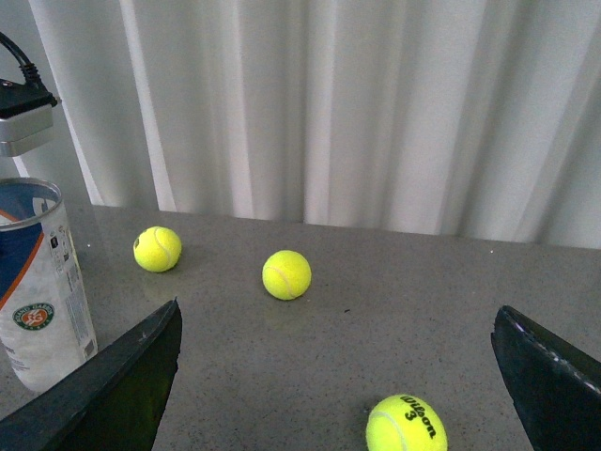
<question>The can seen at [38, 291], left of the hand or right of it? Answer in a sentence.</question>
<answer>Horizontally, the can seen at [38, 291] is offset from the gripper to the left.</answer>
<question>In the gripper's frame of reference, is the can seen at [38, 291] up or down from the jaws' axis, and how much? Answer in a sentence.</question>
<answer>The gripper's vertical error to the can seen at [38, 291], expressed in its own frame, is 5.1 inches down.</answer>
